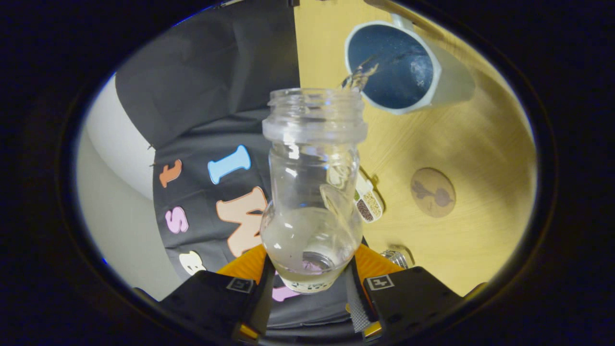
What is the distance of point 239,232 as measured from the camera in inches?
26.84

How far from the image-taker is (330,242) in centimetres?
7.9

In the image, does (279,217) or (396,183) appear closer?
(279,217)

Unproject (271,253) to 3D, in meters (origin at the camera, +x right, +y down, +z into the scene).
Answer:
(-0.025, 0.054, 0.087)

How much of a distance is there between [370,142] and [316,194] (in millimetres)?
270

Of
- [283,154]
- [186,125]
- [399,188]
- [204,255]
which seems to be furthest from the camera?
[186,125]

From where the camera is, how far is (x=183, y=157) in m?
0.810

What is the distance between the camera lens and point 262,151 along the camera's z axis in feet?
2.604

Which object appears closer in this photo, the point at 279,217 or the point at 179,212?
the point at 279,217

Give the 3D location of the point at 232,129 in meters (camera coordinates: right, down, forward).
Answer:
(-0.480, -0.349, 0.825)

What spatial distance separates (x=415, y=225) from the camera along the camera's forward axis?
247 mm

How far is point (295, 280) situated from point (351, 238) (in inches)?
2.30

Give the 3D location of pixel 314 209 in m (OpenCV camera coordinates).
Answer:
(0.002, 0.017, 0.074)

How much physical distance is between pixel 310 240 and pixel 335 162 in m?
0.048

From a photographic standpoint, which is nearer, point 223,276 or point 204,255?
point 223,276

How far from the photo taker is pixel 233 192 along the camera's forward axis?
0.743 meters

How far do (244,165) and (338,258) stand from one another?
0.801 m

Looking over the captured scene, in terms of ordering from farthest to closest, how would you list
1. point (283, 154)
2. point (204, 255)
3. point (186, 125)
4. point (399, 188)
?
point (186, 125)
point (204, 255)
point (399, 188)
point (283, 154)

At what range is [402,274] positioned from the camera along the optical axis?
6.4 cm

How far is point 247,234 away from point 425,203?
2.415 feet

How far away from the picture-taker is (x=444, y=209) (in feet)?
0.547

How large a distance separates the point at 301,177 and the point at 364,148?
0.299 m

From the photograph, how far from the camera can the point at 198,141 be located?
799 millimetres
